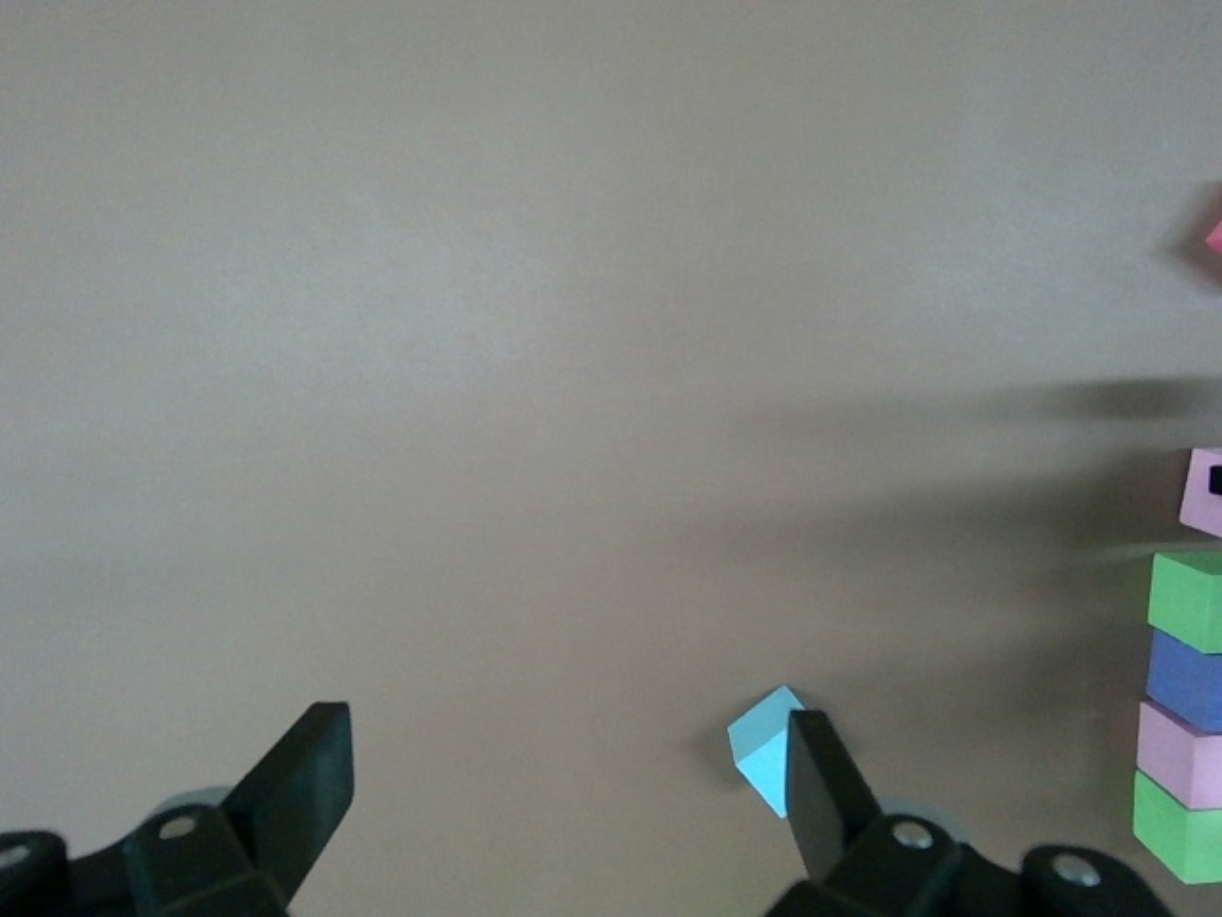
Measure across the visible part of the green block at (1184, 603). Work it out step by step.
Actual size ≈ 6.8 cm
Edges: (1184, 553), (1184, 642)
Apparent size = 642 − 553 = 89 px
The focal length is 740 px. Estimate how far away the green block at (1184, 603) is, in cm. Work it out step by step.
Depth = focal length × actual size / apparent size = 740 × 6.8 / 89 = 56.5 cm
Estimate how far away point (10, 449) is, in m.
0.600
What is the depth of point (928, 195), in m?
0.551
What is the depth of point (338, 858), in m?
0.650
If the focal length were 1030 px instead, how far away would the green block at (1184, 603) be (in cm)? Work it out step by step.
Depth = focal length × actual size / apparent size = 1030 × 6.8 / 89 = 78.7 cm
